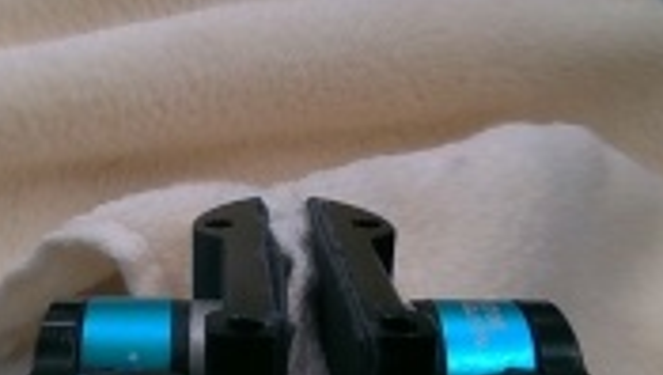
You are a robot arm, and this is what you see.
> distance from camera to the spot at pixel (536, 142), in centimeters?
~17.5 centimeters
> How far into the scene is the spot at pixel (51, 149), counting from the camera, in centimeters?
~16.1 centimeters
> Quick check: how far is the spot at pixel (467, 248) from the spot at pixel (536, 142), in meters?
~0.034 meters
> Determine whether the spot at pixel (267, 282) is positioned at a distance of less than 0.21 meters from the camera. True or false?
True
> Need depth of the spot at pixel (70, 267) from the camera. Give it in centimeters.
~13.6 centimeters
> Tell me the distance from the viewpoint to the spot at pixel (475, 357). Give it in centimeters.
~8.2 centimeters
